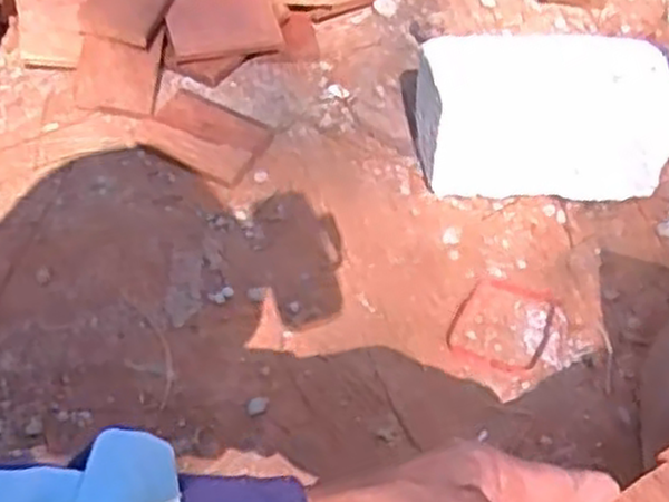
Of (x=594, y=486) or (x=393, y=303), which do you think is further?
(x=393, y=303)

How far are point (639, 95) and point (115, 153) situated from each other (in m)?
0.424

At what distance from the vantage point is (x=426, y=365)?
1.990 ft

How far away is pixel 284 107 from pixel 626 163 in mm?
297

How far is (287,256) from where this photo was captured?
66.1 centimetres

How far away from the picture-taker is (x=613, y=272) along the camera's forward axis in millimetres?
665

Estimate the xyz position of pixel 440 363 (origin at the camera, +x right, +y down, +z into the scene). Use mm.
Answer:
(74, 77, 607)

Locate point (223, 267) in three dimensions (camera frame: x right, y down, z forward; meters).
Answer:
(-0.081, 0.012, 0.649)

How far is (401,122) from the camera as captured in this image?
81.5cm

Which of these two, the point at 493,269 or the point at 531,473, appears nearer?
the point at 531,473

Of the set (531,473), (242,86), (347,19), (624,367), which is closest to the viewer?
(531,473)

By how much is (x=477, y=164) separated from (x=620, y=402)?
22.7cm

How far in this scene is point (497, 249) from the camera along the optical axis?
68.5 cm

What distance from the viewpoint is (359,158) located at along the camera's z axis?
2.489 ft

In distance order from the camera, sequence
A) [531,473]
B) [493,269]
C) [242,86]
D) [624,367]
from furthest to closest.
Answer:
[242,86], [493,269], [624,367], [531,473]

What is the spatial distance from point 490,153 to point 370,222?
4.42 inches

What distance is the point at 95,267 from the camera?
651 millimetres

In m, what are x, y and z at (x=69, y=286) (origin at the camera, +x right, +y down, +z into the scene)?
(-0.190, 0.025, 0.642)

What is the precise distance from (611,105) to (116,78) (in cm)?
41.7

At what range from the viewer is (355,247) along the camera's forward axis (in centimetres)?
67.0

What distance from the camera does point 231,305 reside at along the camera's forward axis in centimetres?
63.0

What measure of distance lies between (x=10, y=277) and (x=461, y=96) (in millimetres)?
359
